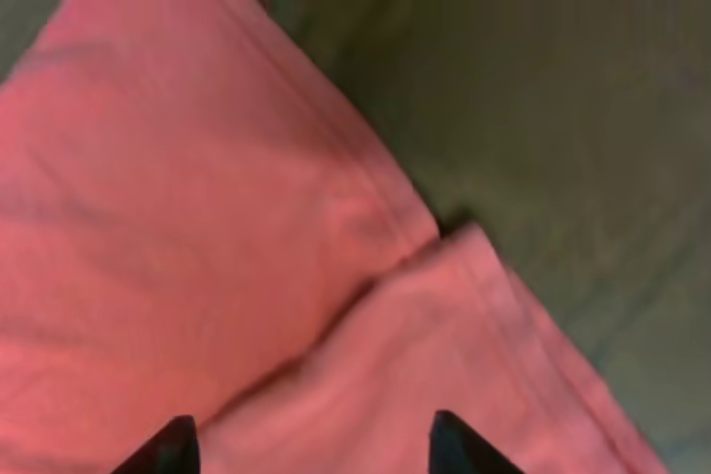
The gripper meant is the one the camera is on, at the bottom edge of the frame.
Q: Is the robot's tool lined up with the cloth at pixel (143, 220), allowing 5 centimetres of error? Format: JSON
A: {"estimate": false}
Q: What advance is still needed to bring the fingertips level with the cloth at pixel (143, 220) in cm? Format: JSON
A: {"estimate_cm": 16.3}
